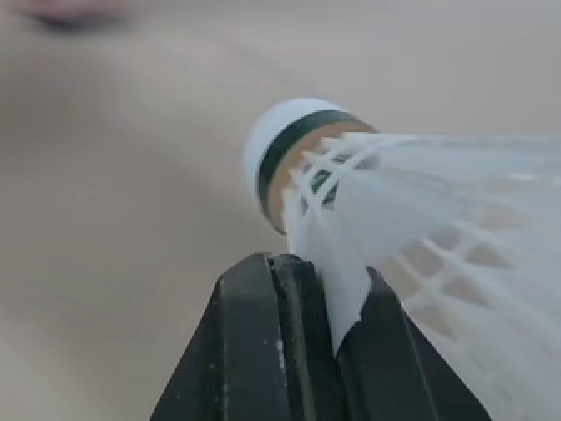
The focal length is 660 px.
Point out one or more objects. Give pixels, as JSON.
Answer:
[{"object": "shuttlecock", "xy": [501, 246]}]

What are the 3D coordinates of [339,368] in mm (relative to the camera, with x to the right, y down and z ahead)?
(6, 16, 67)

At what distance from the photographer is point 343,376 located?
66 mm

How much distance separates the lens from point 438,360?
0.224ft

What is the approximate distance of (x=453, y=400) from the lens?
0.065 meters

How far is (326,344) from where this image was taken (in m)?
0.069

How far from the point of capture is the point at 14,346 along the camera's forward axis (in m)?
0.175

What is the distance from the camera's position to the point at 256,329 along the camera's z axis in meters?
0.069

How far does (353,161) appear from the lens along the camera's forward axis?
0.334ft

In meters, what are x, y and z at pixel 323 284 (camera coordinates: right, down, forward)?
(0.005, 0.009, 0.078)

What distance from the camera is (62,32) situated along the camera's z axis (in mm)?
373
